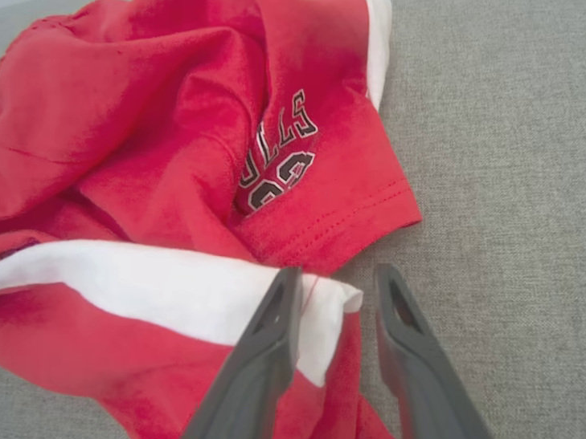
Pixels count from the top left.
[request] How much distance separates the camera from the spot at [315, 273]?
[reply] 5.2 inches
[request] Say the depth of the spot at [128, 400].
[reply] 5.6 inches
[request] Range to the spot at [285, 245]?
[reply] 5.4 inches
